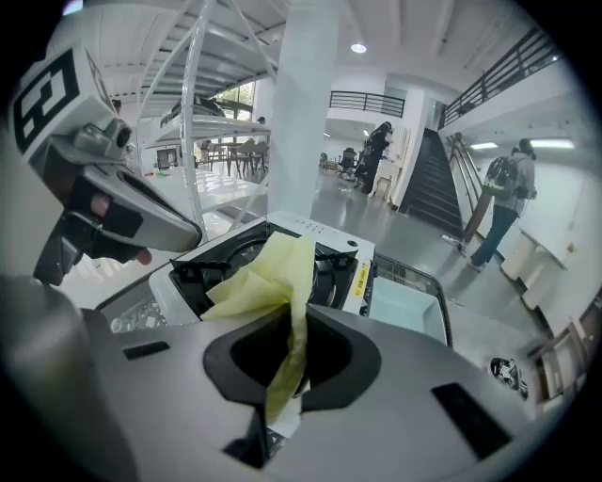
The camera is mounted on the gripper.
pixel <383, 190> range from camera (cm): 266.0
pixel <328, 260>-to-pixel <361, 160> depth gap (cm): 250.1
pixel <393, 174> distance from viewpoint (cm): 230.5
